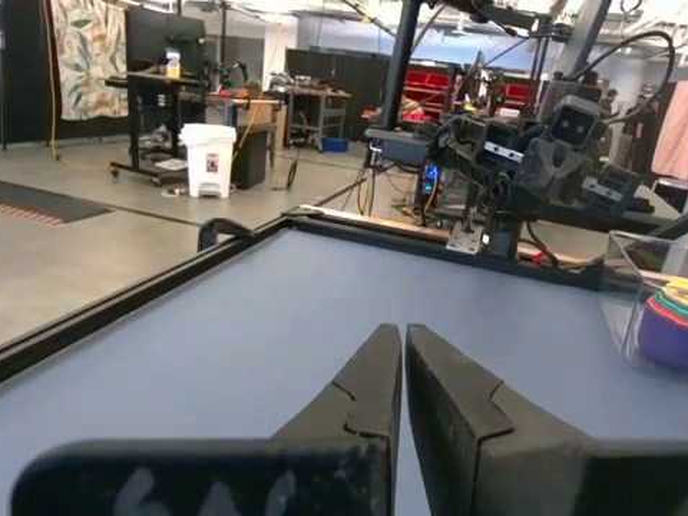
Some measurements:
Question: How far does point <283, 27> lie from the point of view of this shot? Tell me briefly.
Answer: Maybe 18.3 feet.

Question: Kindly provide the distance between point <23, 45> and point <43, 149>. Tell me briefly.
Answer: The distance is about 3.5 feet.

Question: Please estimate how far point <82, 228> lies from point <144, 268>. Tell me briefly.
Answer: 2.8 feet or so.

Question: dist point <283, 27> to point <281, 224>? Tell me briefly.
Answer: roughly 18.1 feet

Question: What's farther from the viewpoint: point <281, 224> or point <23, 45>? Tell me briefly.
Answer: I think point <23, 45>.

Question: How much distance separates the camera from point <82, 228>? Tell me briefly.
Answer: I'd say 10.4 feet.

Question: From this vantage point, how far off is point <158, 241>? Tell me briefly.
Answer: Maybe 10.1 feet.

